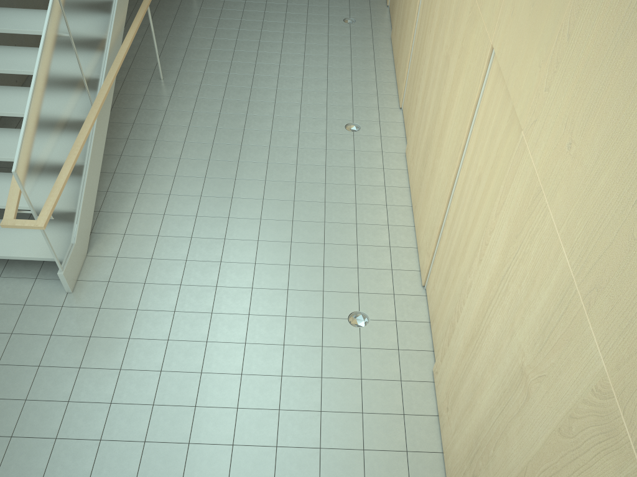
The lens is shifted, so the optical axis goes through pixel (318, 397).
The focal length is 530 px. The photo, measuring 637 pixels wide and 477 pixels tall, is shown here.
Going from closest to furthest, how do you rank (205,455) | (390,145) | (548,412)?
(548,412) → (205,455) → (390,145)

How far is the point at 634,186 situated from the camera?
1.72 m

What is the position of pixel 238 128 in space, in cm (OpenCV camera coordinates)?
(-94, -315, 622)

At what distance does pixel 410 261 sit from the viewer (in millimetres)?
5079

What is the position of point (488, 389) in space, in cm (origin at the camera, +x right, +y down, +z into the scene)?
(97, -4, 302)

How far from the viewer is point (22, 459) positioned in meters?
3.77

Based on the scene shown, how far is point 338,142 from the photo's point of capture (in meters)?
6.15

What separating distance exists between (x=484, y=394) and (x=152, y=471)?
7.61 feet

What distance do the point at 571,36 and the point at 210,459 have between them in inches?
124

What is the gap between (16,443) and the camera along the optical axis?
12.6 feet

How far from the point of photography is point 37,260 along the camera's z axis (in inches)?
192

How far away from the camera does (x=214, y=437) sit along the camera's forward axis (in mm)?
3930

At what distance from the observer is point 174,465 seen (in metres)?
3.79

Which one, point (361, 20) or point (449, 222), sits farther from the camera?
point (361, 20)

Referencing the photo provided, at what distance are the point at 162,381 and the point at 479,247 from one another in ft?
8.34

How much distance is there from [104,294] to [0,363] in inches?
39.7

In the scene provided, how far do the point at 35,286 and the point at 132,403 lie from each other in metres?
1.63

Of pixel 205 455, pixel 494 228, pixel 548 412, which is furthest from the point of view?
pixel 205 455

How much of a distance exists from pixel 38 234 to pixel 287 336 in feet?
8.20

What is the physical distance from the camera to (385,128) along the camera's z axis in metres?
6.35

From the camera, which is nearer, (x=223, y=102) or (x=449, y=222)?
(x=449, y=222)

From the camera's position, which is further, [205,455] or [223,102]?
[223,102]

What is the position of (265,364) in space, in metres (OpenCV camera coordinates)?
(-0.43, -0.26, 4.32)
